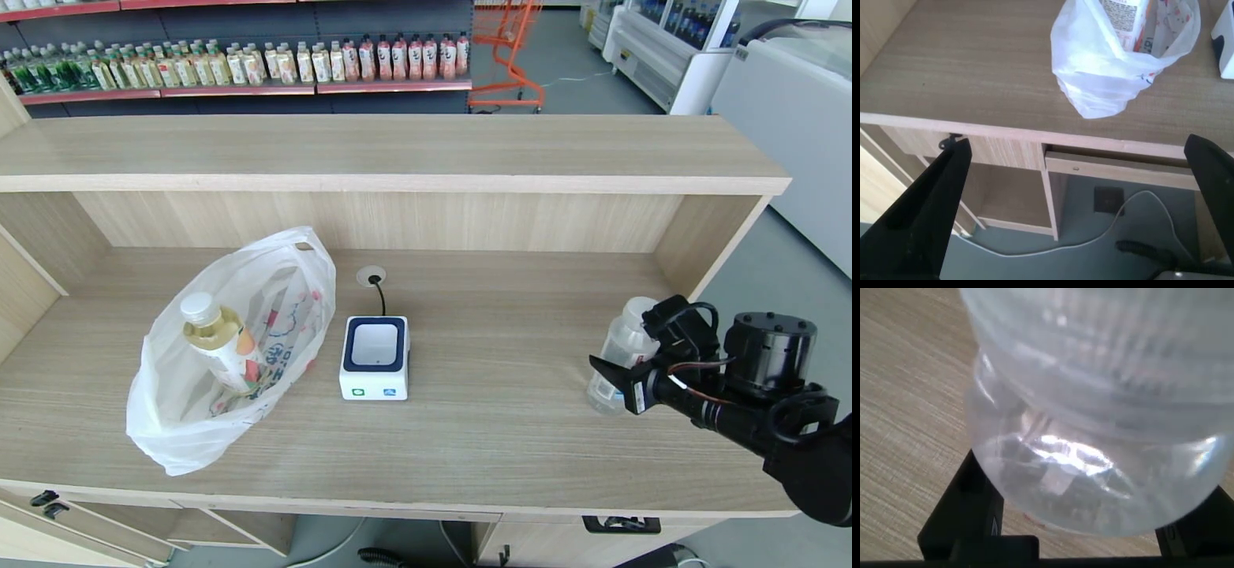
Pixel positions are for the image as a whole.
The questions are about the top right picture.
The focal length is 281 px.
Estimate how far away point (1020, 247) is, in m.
1.027
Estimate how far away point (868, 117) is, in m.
0.444
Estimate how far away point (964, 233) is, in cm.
102.3
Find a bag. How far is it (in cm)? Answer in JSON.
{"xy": [1120, 51], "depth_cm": 30.1}
